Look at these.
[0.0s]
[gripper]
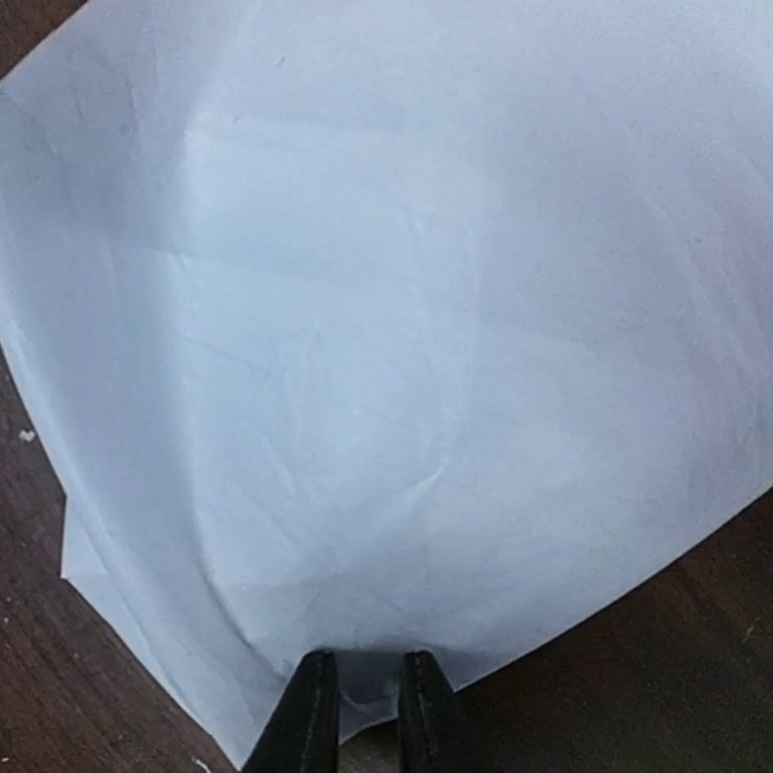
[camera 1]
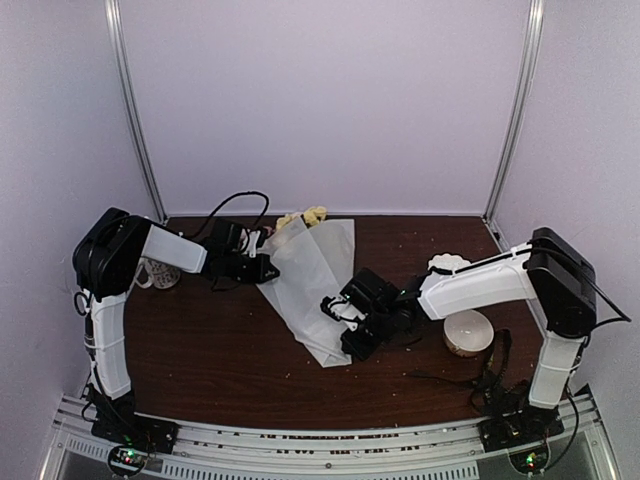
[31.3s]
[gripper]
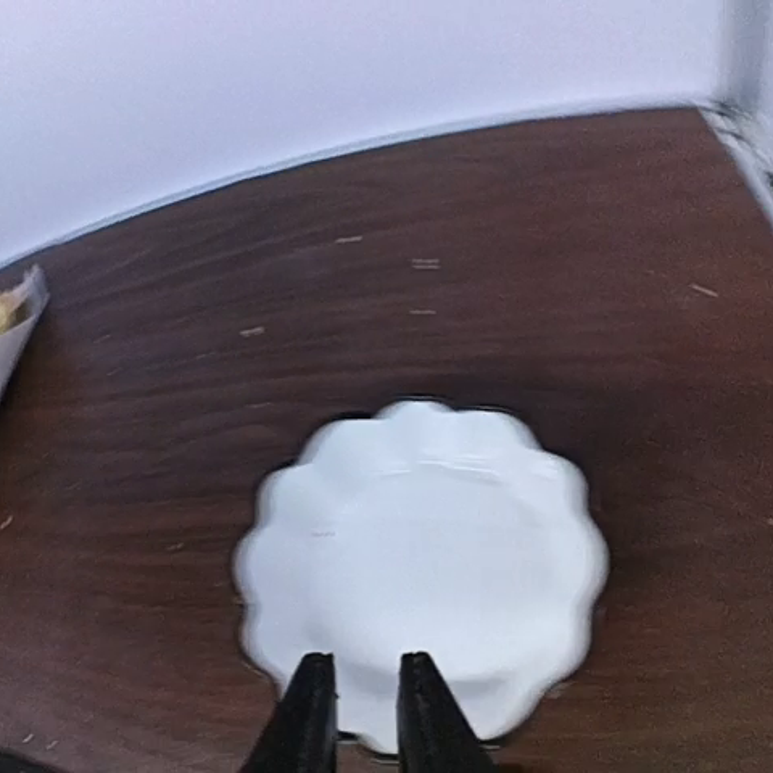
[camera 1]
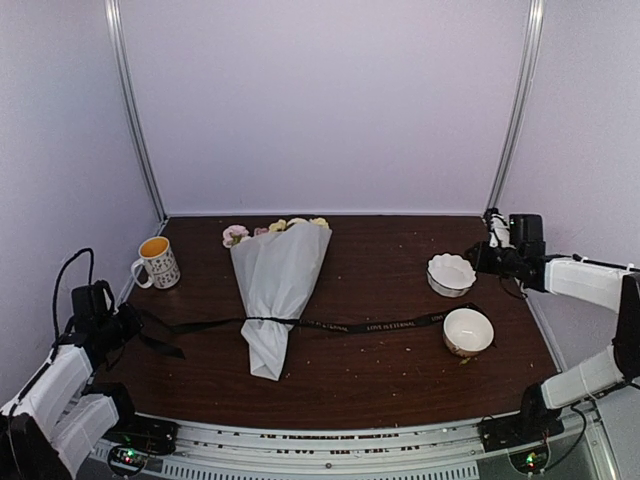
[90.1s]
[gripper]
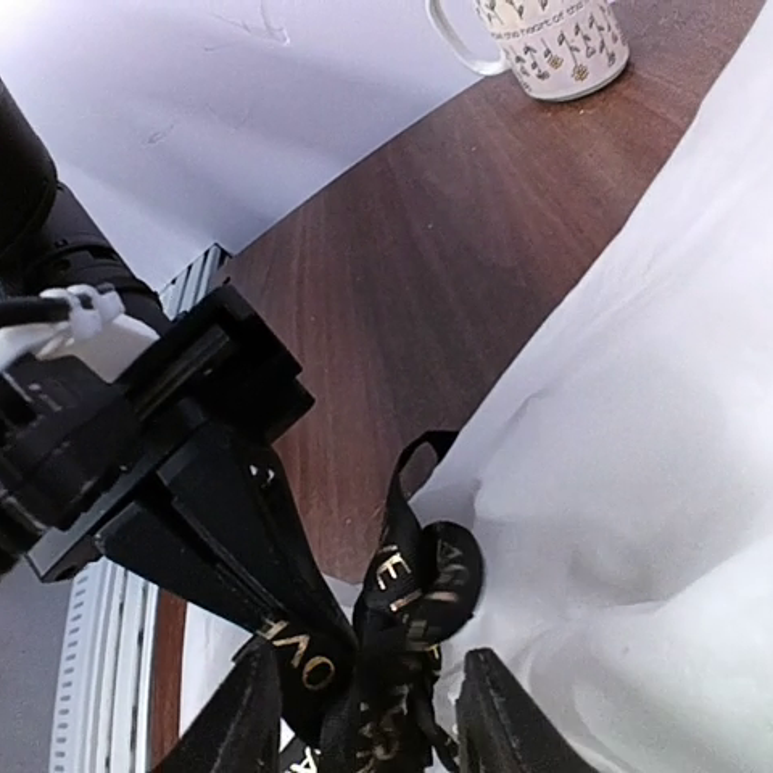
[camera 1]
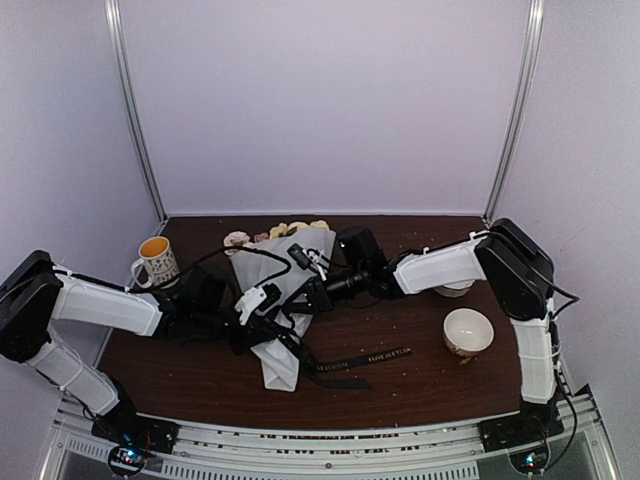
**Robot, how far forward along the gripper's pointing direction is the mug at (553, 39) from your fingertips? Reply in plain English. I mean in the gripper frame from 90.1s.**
That'd be 28.8 cm.

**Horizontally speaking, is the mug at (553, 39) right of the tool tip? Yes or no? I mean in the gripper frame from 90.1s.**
Yes.

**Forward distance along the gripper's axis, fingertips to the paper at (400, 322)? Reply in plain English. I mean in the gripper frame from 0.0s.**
3.3 cm from the fingertips.

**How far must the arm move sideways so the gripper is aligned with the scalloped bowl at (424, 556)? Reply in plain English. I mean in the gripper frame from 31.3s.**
Around 2.5 cm right.

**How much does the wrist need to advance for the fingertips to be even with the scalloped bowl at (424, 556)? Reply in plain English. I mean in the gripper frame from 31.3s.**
11.2 cm forward.

